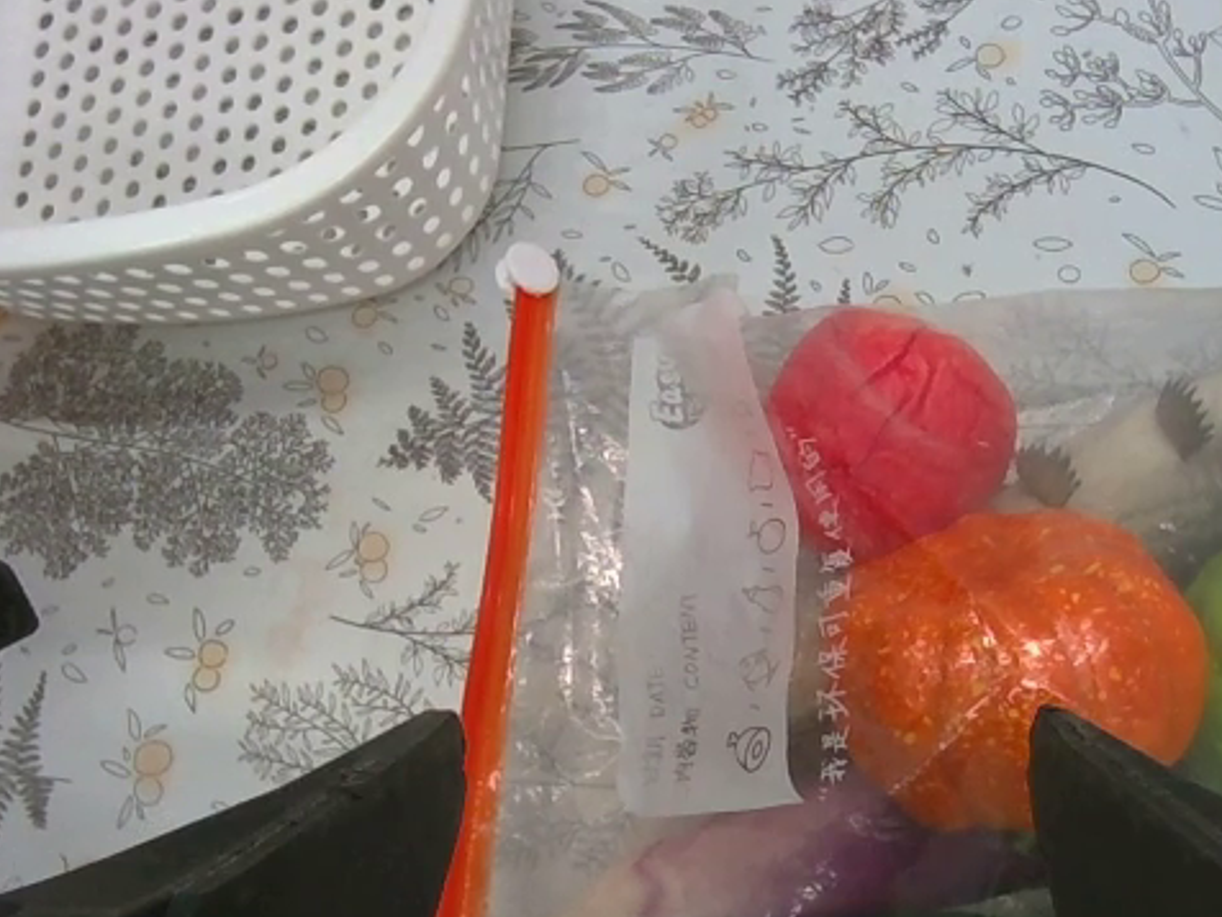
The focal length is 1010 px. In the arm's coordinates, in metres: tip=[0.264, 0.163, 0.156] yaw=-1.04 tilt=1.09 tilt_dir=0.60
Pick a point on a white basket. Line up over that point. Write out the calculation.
White basket: pixel (214, 209)
Where the gripper would land: (787, 764)
Gap right in the image ≈ -0.138 m
Gap up in the image ≈ 0.132 m
Image right, in the arm's axes = (cos(yaw), sin(yaw)) = (cos(-1.04), sin(-1.04)) = (0.506, -0.862)
Image up, in the arm's axes = (-sin(yaw), cos(yaw)) = (0.862, 0.506)
Move = gap right × image right + gap up × image up = -0.138 × (0.506, -0.862) + 0.132 × (0.862, 0.506) = (0.044, 0.186) m
Goal = tip + move = (0.264, 0.163) + (0.044, 0.186) = (0.308, 0.349) m
Length of the move = √(0.044² + 0.186²) = 0.191 m
Lined up to begin with (within 0.02 m)? 0.191 ≥ 0.02, so no
